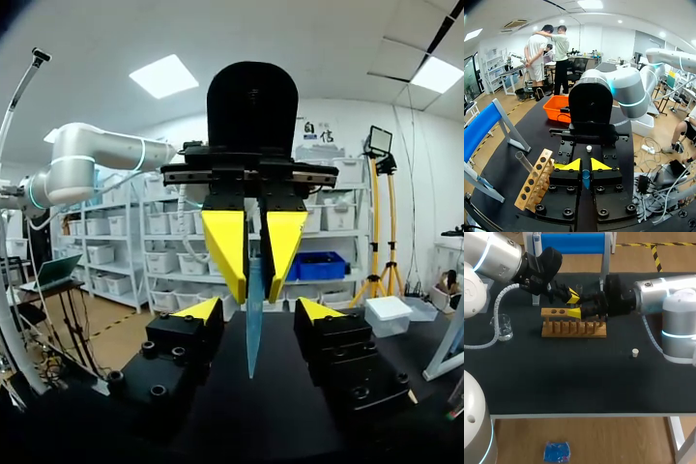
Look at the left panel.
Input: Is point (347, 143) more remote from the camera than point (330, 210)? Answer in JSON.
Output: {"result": true}
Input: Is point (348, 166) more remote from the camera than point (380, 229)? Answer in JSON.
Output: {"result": false}
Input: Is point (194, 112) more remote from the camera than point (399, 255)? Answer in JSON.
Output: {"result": true}
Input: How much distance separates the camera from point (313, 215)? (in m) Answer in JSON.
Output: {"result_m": 1.57}
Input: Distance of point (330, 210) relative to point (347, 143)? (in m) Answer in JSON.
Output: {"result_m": 1.06}
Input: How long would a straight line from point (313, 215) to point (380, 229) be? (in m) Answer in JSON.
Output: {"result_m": 1.05}
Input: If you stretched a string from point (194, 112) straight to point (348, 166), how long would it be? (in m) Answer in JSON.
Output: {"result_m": 2.16}
